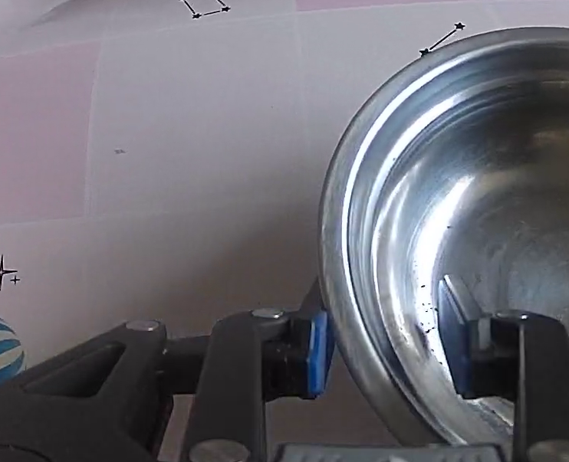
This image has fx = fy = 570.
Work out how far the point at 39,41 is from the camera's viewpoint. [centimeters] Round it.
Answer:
29 centimeters
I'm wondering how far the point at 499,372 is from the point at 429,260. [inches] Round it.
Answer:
3 inches
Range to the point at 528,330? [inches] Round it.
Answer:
4 inches
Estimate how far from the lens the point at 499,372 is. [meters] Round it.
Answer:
0.09 meters
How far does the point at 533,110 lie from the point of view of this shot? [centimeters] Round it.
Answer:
17 centimeters
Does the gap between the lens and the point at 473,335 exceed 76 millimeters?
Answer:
yes
